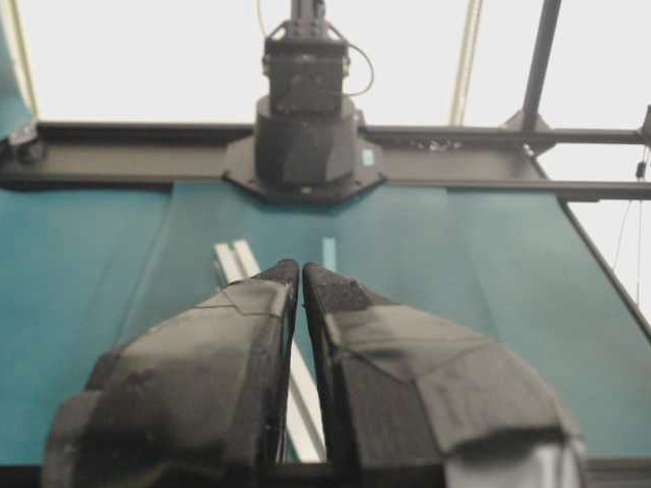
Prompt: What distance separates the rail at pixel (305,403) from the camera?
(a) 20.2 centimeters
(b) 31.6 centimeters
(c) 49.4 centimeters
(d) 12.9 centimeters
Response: c

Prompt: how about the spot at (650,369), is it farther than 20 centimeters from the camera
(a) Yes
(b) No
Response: a

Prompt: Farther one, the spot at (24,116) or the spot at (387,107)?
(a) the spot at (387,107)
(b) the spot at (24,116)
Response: a

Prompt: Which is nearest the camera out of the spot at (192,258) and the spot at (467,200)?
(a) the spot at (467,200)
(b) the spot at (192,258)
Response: b

